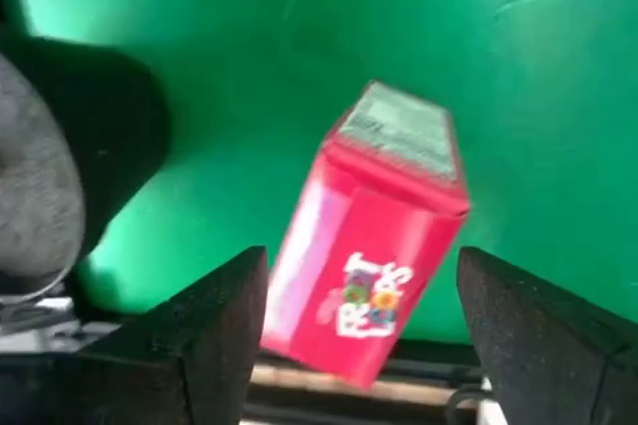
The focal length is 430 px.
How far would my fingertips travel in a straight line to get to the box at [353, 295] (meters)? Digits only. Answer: 0.012
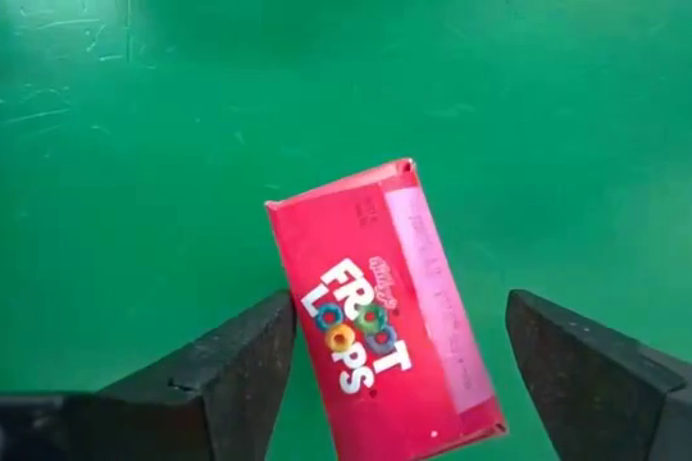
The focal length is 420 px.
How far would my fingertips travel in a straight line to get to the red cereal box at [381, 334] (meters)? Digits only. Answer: 0.013
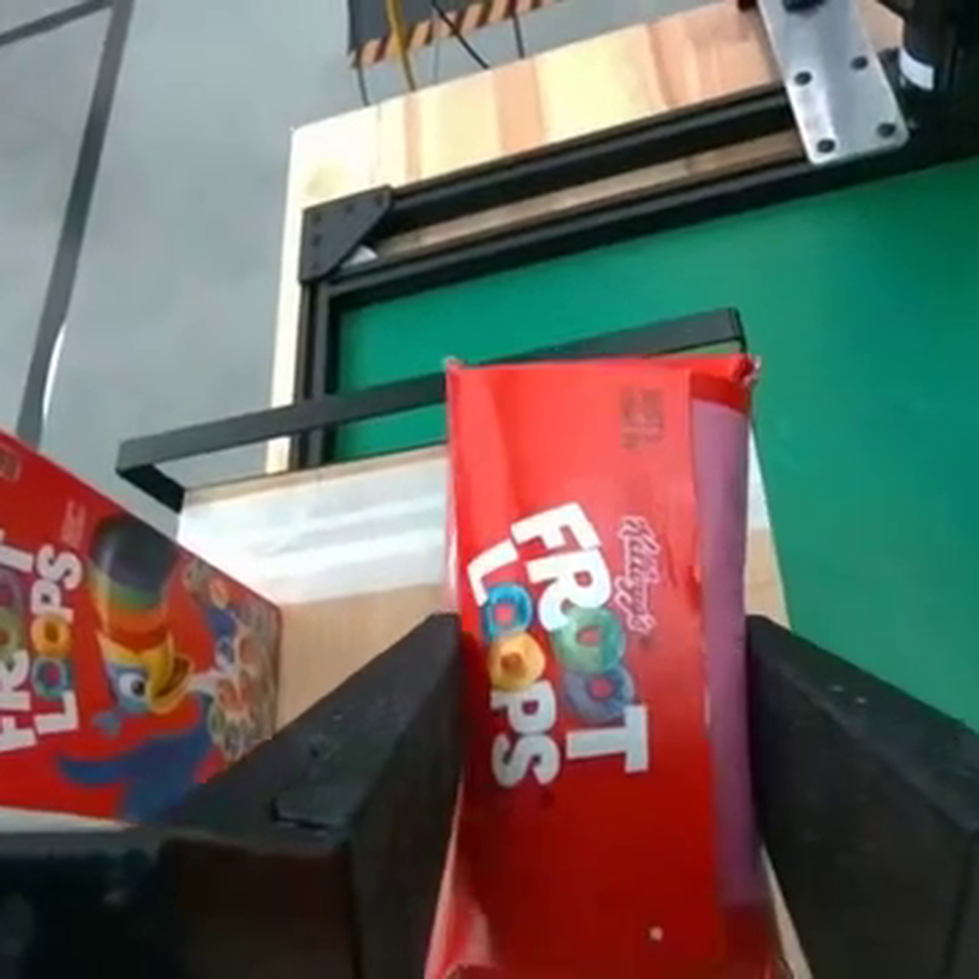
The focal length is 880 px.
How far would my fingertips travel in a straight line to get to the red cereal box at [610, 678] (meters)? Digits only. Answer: 0.016
